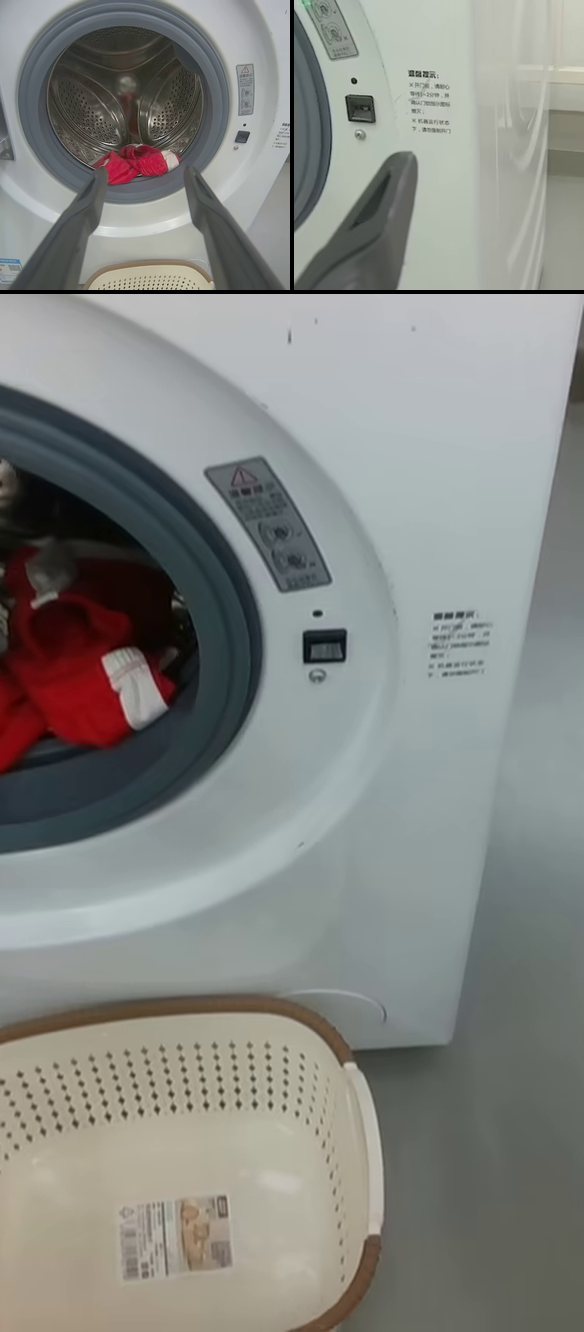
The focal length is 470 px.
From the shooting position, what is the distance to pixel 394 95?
1.057 ft

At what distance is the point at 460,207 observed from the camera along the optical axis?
34.6 centimetres

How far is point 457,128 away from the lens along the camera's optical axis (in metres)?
0.319

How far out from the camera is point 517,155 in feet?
1.526

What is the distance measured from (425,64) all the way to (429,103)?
2.8cm

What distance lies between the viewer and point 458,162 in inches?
12.99

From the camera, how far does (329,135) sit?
0.382 meters

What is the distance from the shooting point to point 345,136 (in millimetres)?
375

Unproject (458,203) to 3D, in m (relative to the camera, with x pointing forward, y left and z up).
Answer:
(0.345, -0.014, -0.042)

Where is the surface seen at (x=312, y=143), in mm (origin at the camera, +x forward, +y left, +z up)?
(384, 99, 2)

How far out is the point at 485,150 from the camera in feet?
1.108

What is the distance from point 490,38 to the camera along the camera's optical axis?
1.046 ft

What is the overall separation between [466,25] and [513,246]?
282 mm

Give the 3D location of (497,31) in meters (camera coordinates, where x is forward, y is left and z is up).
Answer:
(0.338, -0.043, 0.084)
